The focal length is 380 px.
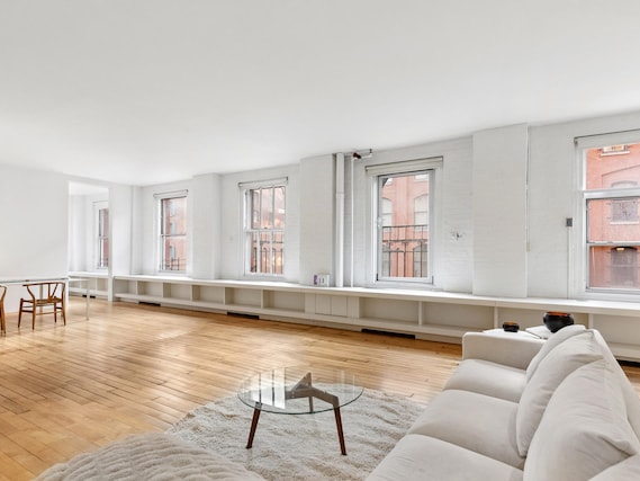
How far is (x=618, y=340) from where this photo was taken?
13.8ft

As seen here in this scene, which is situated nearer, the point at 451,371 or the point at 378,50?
the point at 378,50

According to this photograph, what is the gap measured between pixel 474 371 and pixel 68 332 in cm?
579

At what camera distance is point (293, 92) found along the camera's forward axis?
12.7 ft

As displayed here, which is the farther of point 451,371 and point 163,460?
point 451,371

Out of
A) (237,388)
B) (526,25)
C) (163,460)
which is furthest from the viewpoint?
(237,388)

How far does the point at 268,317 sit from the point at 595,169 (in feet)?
17.7

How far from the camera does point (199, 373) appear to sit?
386 cm

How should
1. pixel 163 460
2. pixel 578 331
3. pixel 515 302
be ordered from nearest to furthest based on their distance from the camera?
pixel 163 460 → pixel 578 331 → pixel 515 302

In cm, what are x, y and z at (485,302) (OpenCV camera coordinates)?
(201, 75, 459)

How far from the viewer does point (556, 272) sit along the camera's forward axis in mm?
4655

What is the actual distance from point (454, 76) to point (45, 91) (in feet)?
13.0

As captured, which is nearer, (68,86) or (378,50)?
(378,50)

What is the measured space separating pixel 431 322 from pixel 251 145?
12.3 ft

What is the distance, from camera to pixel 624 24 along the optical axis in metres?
2.60

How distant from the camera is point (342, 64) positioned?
10.7 ft

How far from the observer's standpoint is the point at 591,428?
2.94ft

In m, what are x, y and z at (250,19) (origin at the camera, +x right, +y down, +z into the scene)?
(-0.48, -1.51, 2.64)

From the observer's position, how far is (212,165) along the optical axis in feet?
23.7

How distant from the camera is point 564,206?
4606 millimetres

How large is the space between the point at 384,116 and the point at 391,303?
274 cm

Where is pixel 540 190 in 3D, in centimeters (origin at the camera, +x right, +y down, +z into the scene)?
(278, -62, 473)

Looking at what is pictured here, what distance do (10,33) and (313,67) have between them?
7.30 feet
